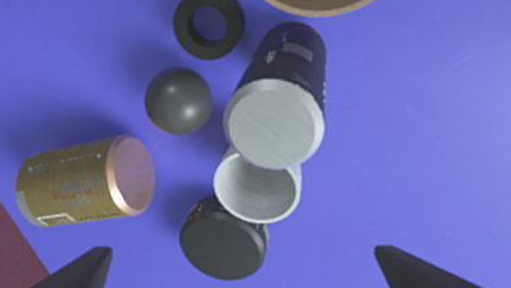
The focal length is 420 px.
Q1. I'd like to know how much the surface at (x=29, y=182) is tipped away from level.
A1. 41°

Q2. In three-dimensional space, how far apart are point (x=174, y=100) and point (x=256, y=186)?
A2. 0.116 m

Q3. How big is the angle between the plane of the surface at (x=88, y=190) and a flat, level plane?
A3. 16°

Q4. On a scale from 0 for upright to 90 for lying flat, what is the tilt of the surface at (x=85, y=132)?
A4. 90°

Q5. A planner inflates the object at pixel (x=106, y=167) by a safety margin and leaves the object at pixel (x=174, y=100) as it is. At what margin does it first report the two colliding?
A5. 0.038 m

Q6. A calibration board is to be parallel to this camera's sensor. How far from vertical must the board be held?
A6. 59°

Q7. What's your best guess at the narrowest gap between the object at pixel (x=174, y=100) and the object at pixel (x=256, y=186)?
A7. 0.029 m

